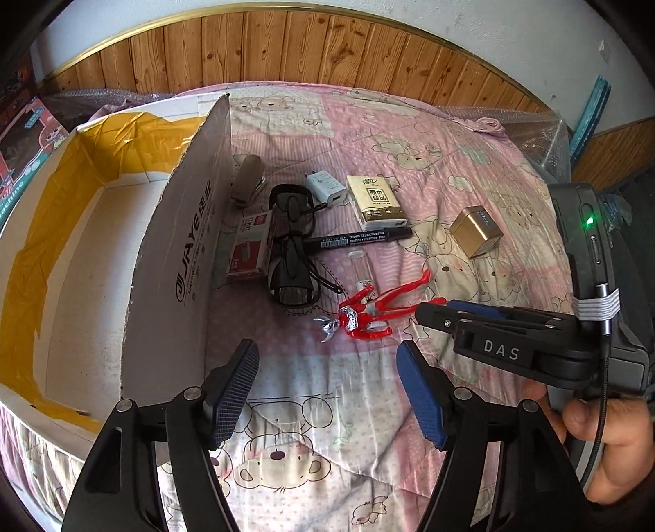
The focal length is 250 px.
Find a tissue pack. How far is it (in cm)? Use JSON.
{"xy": [375, 201], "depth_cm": 27.7}
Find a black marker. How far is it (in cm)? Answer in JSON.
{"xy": [360, 237], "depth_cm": 26.5}
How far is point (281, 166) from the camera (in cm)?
31.9
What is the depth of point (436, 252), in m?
0.291
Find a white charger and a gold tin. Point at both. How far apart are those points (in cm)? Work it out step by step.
White charger: at (326, 186), depth ≈ 28.3 cm
Gold tin: at (477, 231), depth ≈ 26.8 cm
Offset across the image ≈ 19.4 cm
Depth offset = 28.3 - 26.8 = 1.5 cm
Total distance = √(offset across the image² + depth offset²) = √(19.4² + 1.5²) = 19.5 cm
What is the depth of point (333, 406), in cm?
18.9
